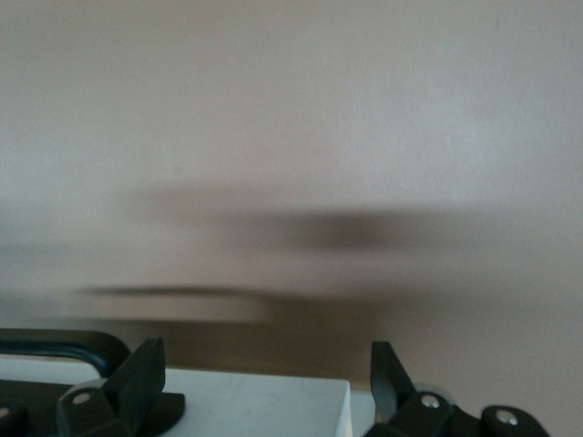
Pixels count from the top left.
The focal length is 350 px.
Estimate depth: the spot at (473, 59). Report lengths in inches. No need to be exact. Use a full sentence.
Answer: Along the camera's viewing axis, the spot at (473, 59) is 9 inches out.
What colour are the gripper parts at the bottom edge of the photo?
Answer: Black
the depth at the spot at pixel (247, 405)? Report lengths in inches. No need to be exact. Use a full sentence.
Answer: The estimated depth of the spot at pixel (247, 405) from the camera is 7 inches.
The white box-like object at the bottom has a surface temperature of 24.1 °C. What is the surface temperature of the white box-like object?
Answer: 24.1 °C
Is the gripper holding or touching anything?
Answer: A white box-like object is between the black gripper parts, but it isn't clear whether they are gripping or touching it.
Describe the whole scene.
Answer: A plain, slightly shiny greyish-beige surface fills most of the view, with blurry dark smudges that look like shadows or reflections across its lower part. Along the bottom edge are black mechanical parts with metal screws, a curved black bar on the left, and a white box-like object between them.
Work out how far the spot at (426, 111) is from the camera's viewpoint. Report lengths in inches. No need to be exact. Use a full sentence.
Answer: Relative to the camera, the spot at (426, 111) sits at a depth of 9 inches.
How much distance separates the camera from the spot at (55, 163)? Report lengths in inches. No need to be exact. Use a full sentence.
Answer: The spot at (55, 163) has a depth from the camera of 13 inches.
